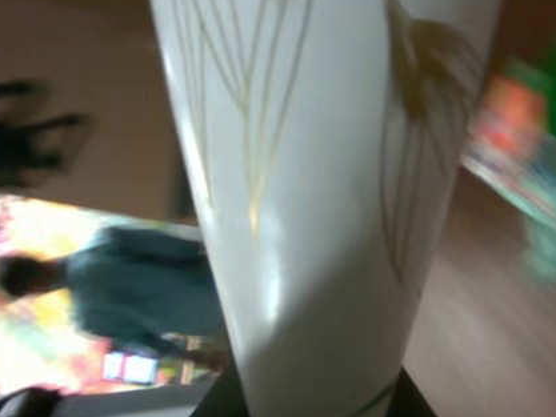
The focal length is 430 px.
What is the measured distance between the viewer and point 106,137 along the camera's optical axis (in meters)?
0.996

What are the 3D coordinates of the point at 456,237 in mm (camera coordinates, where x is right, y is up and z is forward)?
(178, -29, 418)

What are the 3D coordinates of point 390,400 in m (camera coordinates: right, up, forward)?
(0.017, -0.029, 0.065)

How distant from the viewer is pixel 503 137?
0.984 ft

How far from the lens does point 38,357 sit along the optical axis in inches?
88.50

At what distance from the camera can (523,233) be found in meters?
0.339

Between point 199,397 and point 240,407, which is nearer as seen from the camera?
point 240,407

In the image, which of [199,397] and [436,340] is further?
[199,397]

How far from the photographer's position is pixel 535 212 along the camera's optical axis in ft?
0.980

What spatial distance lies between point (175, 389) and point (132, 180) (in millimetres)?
594

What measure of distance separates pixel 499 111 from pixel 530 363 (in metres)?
0.192

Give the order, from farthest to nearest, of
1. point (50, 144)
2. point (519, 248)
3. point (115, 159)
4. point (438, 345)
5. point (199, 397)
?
1. point (115, 159)
2. point (199, 397)
3. point (50, 144)
4. point (438, 345)
5. point (519, 248)

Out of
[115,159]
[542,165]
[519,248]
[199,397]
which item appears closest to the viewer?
[542,165]

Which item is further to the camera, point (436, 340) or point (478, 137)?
point (436, 340)

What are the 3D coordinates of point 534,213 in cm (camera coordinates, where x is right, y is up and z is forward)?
(18.6, -0.4, 30.1)

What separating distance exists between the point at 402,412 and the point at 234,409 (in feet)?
0.081

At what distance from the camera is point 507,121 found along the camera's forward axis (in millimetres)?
298

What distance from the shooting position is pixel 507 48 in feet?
1.266

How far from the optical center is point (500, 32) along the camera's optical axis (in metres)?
0.397

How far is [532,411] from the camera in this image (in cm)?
30.7

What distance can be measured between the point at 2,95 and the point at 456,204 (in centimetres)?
44.3

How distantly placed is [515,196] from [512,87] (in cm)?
8.1

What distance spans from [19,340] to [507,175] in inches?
98.02
